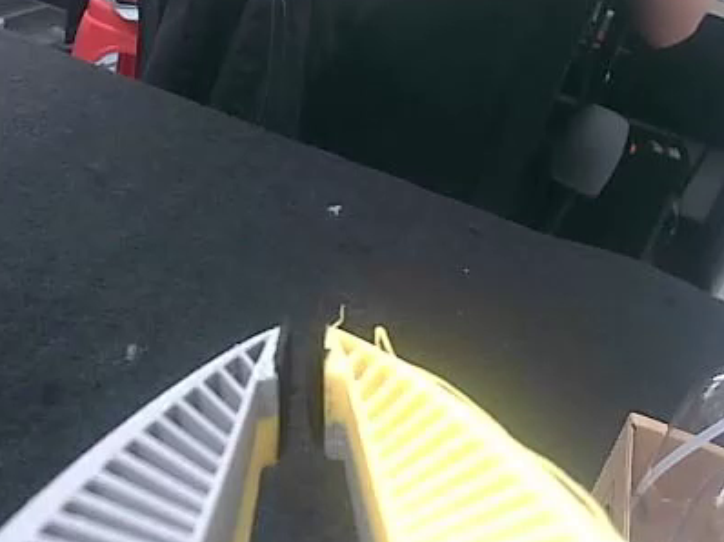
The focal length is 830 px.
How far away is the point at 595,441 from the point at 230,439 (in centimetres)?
33.5

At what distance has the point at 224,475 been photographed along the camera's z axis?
0.097 m

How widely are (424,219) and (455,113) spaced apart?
7.50 inches

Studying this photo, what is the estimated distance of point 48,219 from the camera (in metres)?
0.436

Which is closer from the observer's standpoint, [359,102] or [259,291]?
[259,291]

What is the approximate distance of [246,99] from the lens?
71.9 cm

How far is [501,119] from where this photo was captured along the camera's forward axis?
27.24 inches

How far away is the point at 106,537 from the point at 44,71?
1.765 ft

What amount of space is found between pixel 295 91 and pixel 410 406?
0.620m

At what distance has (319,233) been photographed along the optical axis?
48.9 centimetres

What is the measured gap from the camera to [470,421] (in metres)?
0.105

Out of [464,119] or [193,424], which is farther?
[464,119]

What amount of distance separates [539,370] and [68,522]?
37.3 centimetres

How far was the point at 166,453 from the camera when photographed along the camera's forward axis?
0.098 metres

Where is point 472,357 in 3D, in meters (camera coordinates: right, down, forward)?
(0.057, 0.045, 0.433)

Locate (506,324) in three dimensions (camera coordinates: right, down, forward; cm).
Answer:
(8.1, 3.0, 46.3)

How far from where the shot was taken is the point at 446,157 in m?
0.716

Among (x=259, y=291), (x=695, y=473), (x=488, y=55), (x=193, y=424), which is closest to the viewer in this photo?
(x=193, y=424)

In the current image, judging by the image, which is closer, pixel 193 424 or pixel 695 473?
pixel 193 424

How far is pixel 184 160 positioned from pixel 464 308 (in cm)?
19.9

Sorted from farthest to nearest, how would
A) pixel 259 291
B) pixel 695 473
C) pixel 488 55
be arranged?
pixel 488 55 → pixel 259 291 → pixel 695 473

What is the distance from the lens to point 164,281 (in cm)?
42.0

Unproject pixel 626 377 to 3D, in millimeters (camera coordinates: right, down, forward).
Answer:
(143, 57, 451)
